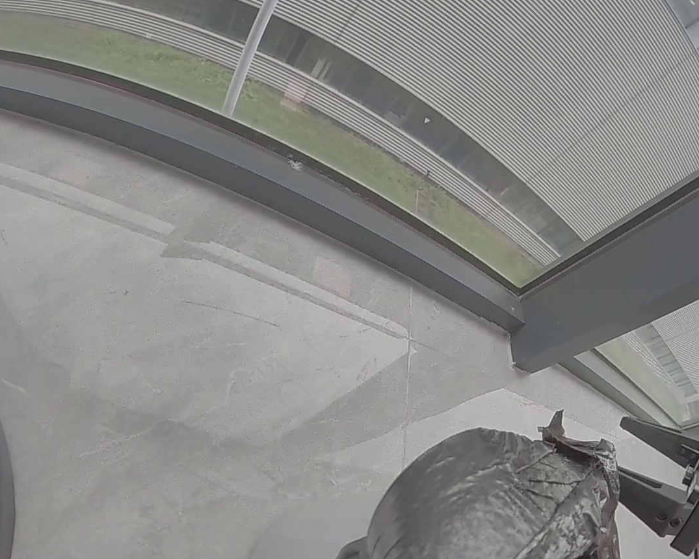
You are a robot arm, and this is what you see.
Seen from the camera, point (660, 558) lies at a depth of 23.3 inches.
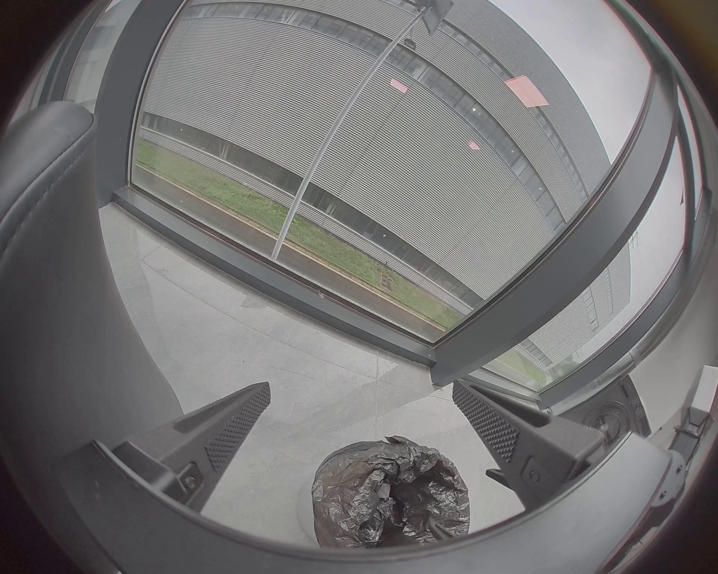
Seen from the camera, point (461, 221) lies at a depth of 18.6 inches.
